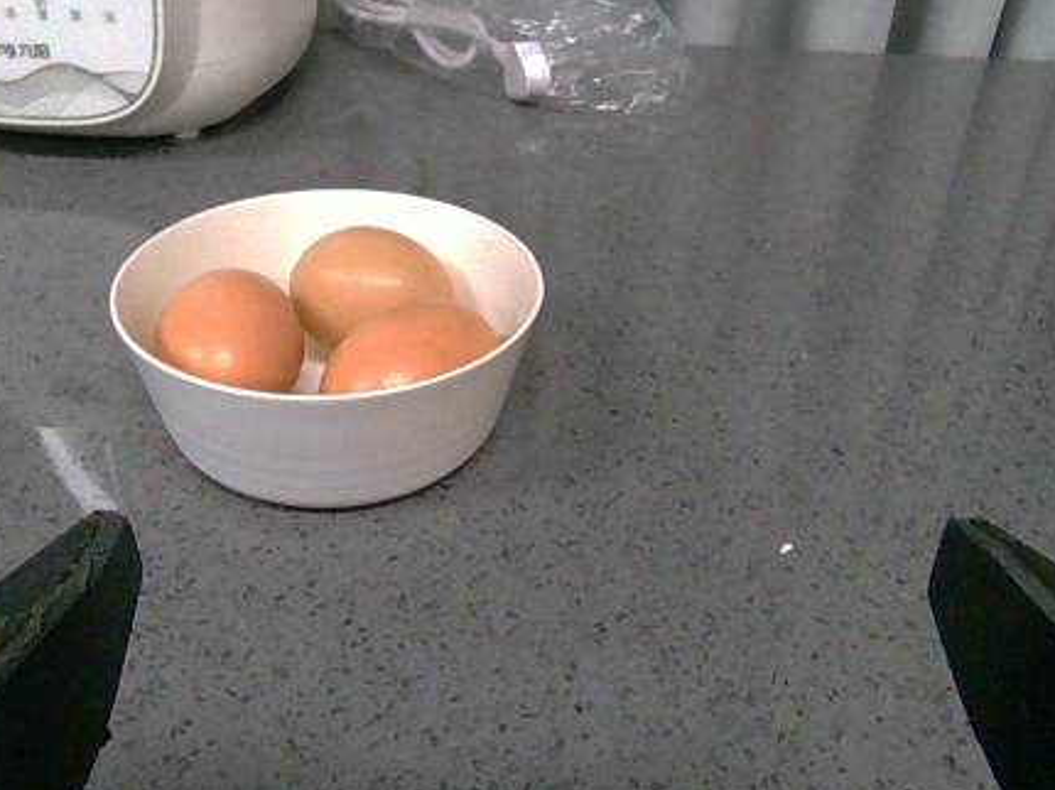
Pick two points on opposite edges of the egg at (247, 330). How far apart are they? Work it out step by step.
True size ≈ 3.9 cm
Endpoints: (165, 309), (303, 344)
Size in the image = √((303 - 165)² + (344 - 309)²) = 142 px
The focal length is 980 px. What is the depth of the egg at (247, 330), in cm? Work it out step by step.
Depth = focal length · true size / size in the image = 980 · 3.9 / 142 = 26.9 cm
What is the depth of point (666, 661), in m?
0.219
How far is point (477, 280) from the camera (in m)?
0.304
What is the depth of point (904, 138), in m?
0.517
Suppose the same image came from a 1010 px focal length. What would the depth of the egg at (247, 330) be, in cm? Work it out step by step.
Depth = focal length · true size / size in the image = 1010 · 3.9 / 142 = 27.7 cm
